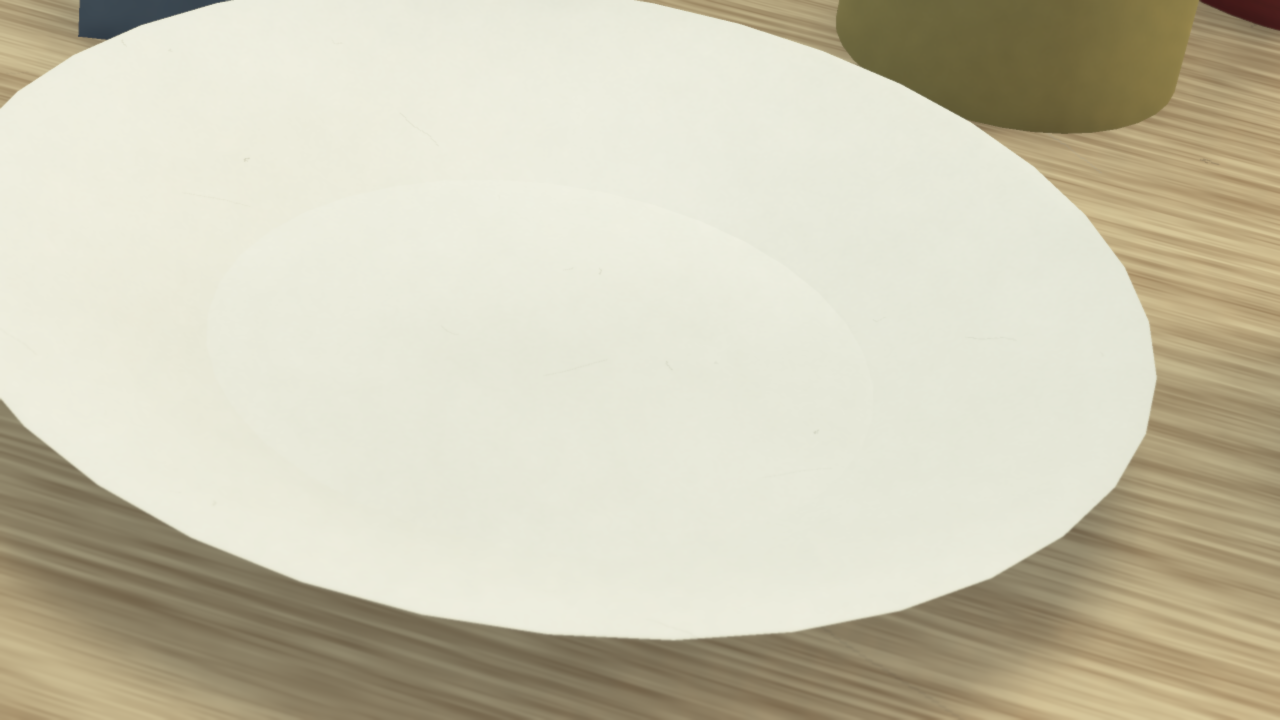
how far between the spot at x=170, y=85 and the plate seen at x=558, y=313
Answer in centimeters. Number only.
6.8

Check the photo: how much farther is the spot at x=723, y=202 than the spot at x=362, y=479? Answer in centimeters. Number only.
6.8

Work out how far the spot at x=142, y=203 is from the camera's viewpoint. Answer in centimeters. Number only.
40.7

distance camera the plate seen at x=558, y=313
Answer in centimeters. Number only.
41.0

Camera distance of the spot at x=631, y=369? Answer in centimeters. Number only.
40.1

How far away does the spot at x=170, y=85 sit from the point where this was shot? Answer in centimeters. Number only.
42.6

